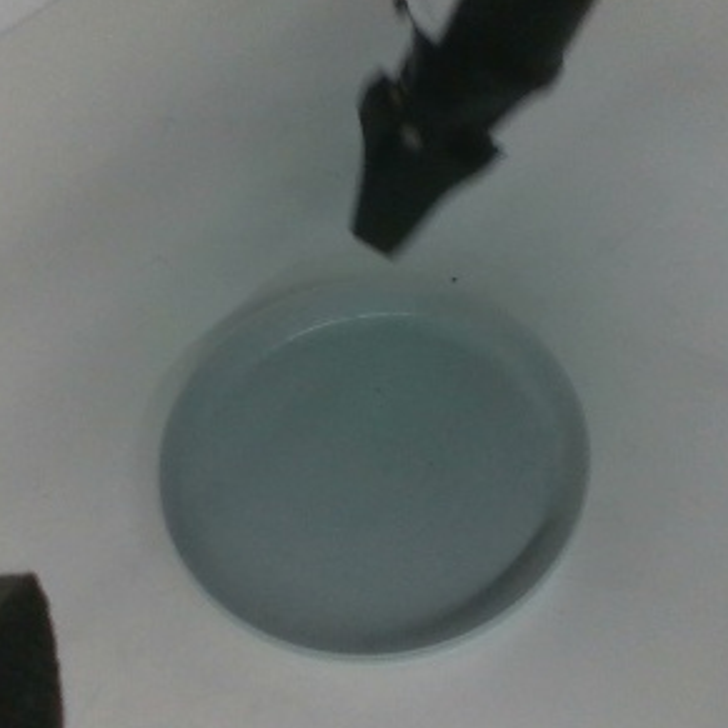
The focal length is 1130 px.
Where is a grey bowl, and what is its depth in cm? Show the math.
Location: (376, 446)
Edge pixels: (161, 467), (586, 467)
Size in pixels = 586 - 161 = 425 px
True size ≈ 19.1 cm
Depth = focal length * true size / size in pixels = 1130 * 19.1 / 425 = 50.8 cm
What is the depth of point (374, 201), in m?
0.436
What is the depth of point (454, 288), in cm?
58.5
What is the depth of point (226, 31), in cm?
74.5
